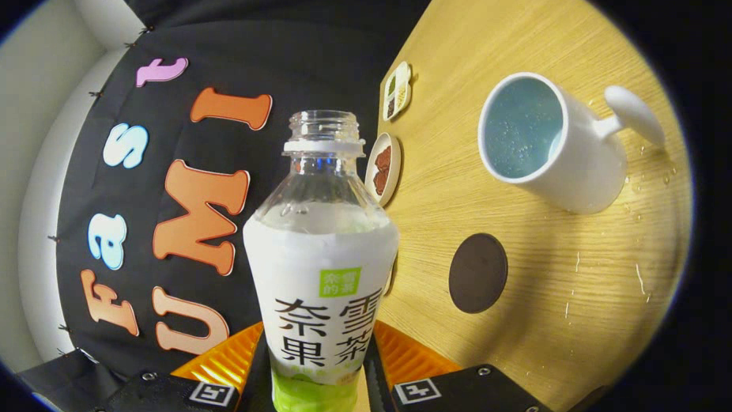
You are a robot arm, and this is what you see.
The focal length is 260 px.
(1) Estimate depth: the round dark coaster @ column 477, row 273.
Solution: 29.3 cm
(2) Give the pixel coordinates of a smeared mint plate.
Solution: not visible
